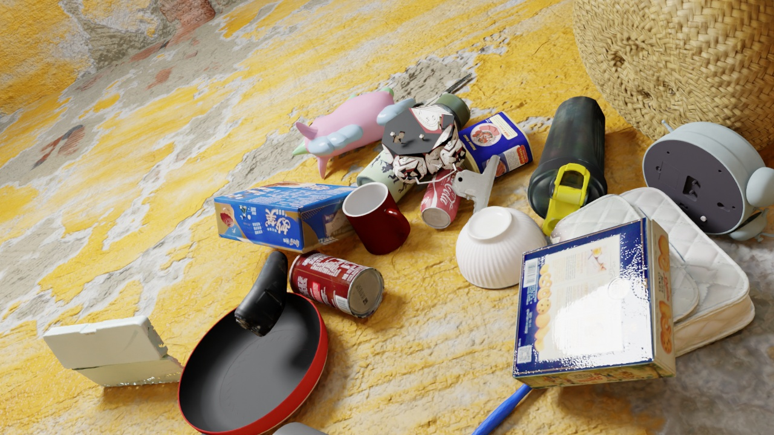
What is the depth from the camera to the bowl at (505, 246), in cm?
71.0
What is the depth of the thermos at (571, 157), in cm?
73.9
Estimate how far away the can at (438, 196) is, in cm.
82.4
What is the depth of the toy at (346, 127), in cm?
104.9
